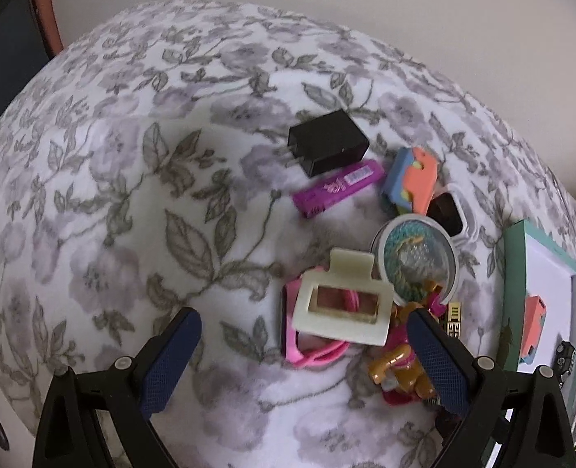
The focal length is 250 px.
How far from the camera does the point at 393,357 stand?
118 mm

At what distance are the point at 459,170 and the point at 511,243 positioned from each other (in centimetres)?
9.8

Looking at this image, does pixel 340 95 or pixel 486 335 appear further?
pixel 340 95

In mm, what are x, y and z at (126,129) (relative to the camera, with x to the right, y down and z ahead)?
(-152, -98, 187)

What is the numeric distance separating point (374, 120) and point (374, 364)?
0.725 feet

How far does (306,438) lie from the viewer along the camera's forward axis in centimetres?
12.9

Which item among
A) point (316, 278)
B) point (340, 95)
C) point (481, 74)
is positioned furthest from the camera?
point (481, 74)

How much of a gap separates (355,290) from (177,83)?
0.270 metres

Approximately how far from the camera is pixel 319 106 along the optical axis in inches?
8.91

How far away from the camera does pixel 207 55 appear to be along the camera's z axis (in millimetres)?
247

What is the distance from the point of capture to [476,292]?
17.6 cm

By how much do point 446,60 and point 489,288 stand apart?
0.360 m

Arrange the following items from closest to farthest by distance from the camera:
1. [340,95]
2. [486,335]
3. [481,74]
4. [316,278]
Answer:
[316,278], [486,335], [340,95], [481,74]

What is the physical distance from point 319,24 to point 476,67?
27.0cm

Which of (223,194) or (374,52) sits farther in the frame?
(374,52)

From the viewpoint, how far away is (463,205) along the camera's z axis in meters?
0.193

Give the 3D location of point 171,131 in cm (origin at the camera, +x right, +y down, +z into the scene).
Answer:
(-10.5, -9.1, 19.6)

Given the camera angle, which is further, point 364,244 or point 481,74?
point 481,74

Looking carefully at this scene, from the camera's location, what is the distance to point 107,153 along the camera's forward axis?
184 millimetres

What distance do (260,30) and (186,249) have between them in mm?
331

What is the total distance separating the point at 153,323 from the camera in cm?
14.5

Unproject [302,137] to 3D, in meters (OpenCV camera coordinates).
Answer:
(0.010, -0.072, 0.178)

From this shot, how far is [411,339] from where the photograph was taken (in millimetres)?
97
